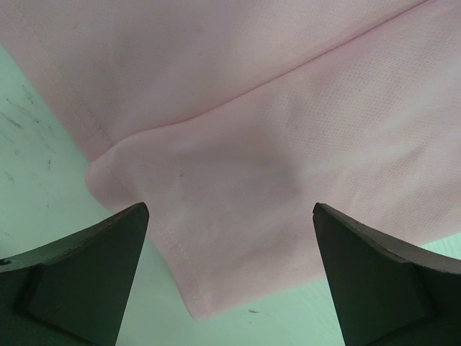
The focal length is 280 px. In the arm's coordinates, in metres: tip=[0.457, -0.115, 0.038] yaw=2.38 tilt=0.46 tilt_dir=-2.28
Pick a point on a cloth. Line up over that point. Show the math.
Cloth: at (231, 114)
Spot straight below the gripper: (230, 191)
Offset right in the image: about 0.001 m
Offset up in the image: about 0.047 m
Image right, in the arm's axes = (cos(yaw), sin(yaw)) = (cos(2.38), sin(2.38)) = (-0.724, 0.690)
Image up, in the arm's axes = (-sin(yaw), cos(yaw)) = (-0.690, -0.724)
Move = offset right * image right + offset up * image up = 0.001 * (-0.724, 0.690) + 0.047 * (-0.690, -0.724) = (-0.033, -0.033) m
Goal = tip + move = (0.457, -0.115) + (-0.033, -0.033) = (0.424, -0.148) m
Distance to move = sqrt((-0.033)^2 + (-0.033)^2) = 0.047 m
Lined up to begin with (within 0.02 m)? 0.047 >= 0.02, so no
